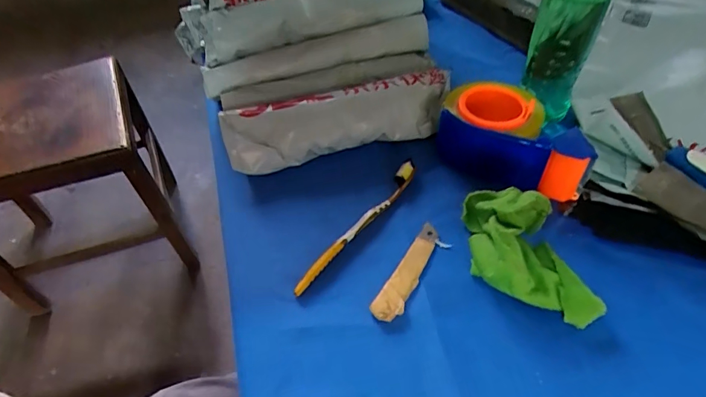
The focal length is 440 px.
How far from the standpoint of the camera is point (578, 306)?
35.0 centimetres

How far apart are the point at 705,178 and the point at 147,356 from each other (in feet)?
3.513

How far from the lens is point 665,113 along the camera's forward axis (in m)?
0.489

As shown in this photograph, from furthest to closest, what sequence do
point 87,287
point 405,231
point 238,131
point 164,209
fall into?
point 87,287 > point 164,209 > point 238,131 > point 405,231

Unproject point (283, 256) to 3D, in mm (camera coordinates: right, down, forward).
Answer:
(-66, 55, 416)

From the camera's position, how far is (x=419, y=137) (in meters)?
0.505

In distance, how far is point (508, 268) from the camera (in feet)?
1.178

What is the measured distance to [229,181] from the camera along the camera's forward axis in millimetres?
464

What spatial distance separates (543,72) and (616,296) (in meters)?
0.246

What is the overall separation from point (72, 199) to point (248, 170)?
48.23 inches

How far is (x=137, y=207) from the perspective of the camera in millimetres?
1336

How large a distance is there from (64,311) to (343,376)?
3.471 ft

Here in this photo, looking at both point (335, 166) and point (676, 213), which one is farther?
point (335, 166)

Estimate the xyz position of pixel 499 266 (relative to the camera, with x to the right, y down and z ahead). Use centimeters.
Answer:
(12.1, 5.6, 36.1)

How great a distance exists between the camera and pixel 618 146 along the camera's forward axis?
1.535 feet

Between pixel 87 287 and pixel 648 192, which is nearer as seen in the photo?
pixel 648 192

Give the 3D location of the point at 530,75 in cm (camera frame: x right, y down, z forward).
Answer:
(19.5, -13.5, 48.1)

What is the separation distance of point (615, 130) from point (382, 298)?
0.318 meters

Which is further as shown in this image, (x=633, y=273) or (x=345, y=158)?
(x=345, y=158)

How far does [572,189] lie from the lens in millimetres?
426

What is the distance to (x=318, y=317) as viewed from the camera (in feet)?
1.210

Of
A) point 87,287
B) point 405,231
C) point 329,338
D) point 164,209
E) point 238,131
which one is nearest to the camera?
point 329,338

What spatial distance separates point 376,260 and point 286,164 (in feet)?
0.505
